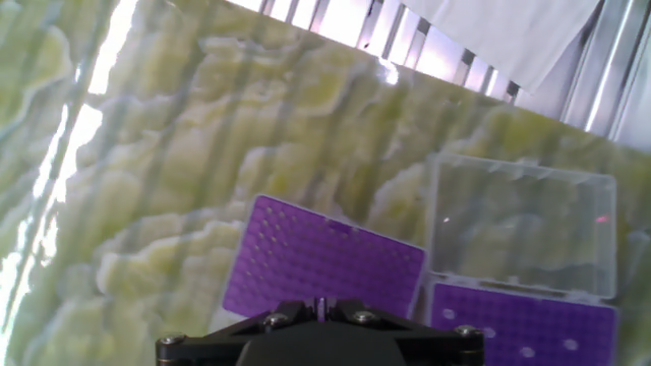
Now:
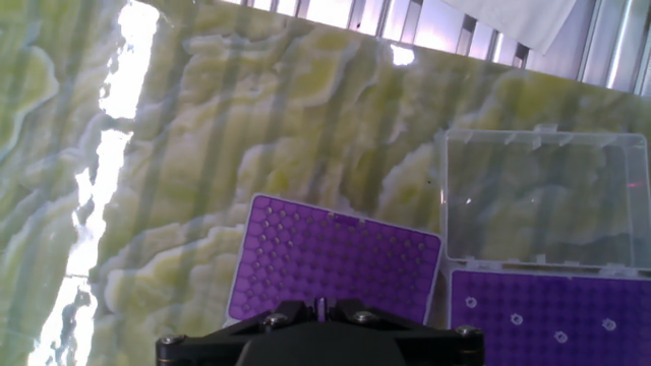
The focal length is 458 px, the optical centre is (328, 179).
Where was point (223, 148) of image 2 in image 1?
[227, 147]
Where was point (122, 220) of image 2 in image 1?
[121, 205]
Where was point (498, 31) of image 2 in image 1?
[493, 67]
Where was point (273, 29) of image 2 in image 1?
[286, 40]
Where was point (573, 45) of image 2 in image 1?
[559, 88]
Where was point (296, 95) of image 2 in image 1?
[302, 104]
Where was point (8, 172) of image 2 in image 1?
[12, 147]
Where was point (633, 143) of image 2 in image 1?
[604, 184]
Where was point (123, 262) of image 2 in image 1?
[118, 246]
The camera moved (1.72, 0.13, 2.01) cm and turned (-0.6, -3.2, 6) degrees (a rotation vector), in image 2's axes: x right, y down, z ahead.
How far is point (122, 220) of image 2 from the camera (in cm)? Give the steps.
In image 1: (121, 205)
Lens distortion: small
Without the rotation = (121, 205) rotated by (0.6, 3.2, -6) degrees = (155, 219)
Disparity in x = 155 − 122 = 33 px
Pixels from centre = 155 − 328 = -173 px
Depth = (focal length × move right − pixels from centre × move ahead) ÷ disparity = (458 × 1.72 − (-173) × 2.01) ÷ 33 = (787.76 − (-347.73)) ÷ 33 = 1135.49 ÷ 33 = 34.4 cm
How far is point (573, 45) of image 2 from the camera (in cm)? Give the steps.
In image 1: (559, 88)
Lens distortion: small
Without the rotation = (559, 88) rotated by (0.6, 3.2, -6) degrees = (581, 54)
Disparity in y = 54 − 45 = 9 px, too small to triangulate
Depth ≈ 32.2 cm
